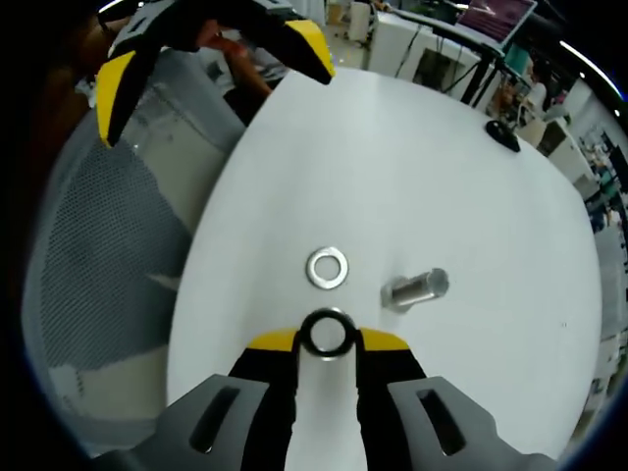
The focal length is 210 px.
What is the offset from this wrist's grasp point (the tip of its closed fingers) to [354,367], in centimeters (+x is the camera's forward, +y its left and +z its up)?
(1.8, -2.2, -4.2)

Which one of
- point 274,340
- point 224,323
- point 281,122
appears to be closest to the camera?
point 274,340

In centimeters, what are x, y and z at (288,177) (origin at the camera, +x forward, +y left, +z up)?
(20.8, 3.5, 6.5)

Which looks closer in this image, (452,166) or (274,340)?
(274,340)

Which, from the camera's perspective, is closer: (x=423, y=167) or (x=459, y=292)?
(x=459, y=292)

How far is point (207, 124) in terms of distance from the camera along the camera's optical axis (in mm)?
195

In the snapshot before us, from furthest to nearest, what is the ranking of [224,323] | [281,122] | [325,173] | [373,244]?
1. [281,122]
2. [325,173]
3. [373,244]
4. [224,323]

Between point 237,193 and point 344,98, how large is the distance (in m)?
0.224

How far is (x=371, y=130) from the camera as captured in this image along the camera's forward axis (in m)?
0.242

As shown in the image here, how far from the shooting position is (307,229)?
7.35 inches

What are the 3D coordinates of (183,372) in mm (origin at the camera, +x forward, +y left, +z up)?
(130, 129, -124)

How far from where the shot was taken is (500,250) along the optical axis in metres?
0.187

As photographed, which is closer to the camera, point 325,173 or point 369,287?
point 369,287

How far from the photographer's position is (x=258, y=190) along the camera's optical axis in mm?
201

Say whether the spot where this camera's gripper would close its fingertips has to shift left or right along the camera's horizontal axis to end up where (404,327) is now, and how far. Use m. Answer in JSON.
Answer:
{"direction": "right", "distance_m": 0.067}

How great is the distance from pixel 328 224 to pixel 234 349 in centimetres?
14.0

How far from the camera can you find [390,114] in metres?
0.260

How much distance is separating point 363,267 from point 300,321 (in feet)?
0.229

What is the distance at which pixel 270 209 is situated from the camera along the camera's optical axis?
7.60 inches

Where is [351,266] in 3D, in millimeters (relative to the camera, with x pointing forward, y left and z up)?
(176, -25, -23)

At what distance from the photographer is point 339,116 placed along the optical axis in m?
0.251

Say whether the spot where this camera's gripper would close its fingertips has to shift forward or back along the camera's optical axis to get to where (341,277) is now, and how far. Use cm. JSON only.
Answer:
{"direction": "forward", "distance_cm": 4.6}

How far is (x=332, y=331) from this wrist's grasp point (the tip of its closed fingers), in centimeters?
3.2

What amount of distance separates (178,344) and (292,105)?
0.332 m

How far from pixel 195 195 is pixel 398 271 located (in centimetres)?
23.2

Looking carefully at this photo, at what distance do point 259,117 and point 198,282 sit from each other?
0.753 feet

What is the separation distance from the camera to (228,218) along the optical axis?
7.42 inches
